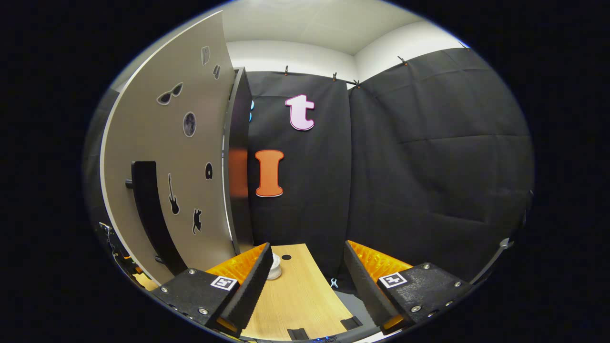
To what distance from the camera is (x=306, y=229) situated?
99.1 cm

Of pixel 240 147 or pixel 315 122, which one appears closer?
pixel 240 147

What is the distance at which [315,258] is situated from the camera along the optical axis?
40.29 inches

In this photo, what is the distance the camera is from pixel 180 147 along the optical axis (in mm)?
194

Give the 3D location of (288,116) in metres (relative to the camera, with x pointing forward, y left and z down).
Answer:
(0.878, 0.108, -0.416)

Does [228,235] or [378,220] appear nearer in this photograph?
[228,235]

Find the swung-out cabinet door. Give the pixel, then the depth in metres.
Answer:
(190, 190), 0.230 metres

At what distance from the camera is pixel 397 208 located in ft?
2.300

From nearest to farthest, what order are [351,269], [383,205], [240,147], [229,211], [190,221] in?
1. [351,269]
2. [190,221]
3. [229,211]
4. [240,147]
5. [383,205]

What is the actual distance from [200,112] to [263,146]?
623mm

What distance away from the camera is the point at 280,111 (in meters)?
0.860

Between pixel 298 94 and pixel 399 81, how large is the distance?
662mm

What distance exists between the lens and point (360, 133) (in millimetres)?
989

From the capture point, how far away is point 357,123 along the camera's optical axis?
3.308 feet

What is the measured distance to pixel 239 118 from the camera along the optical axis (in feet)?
1.561

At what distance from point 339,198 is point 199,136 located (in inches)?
36.71

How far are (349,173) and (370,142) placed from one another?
0.927 feet

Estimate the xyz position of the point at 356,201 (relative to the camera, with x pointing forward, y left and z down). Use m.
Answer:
(1.013, -0.355, 0.207)
